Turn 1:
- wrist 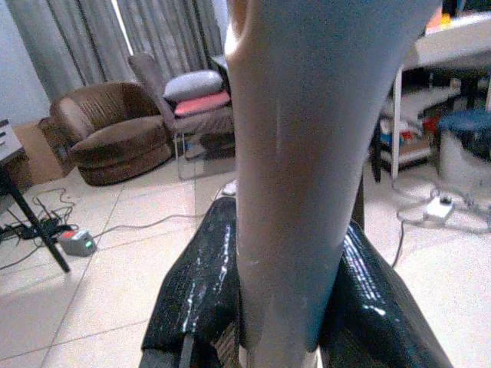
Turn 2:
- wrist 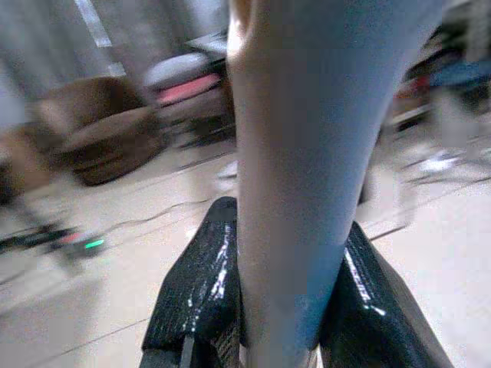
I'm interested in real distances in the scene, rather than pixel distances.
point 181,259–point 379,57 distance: 6 centimeters
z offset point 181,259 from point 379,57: 3 centimeters
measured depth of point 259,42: 5 centimeters
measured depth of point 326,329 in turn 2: 6 centimeters
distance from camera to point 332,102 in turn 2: 5 centimeters
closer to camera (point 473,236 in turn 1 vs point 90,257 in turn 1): Point 473,236 in turn 1
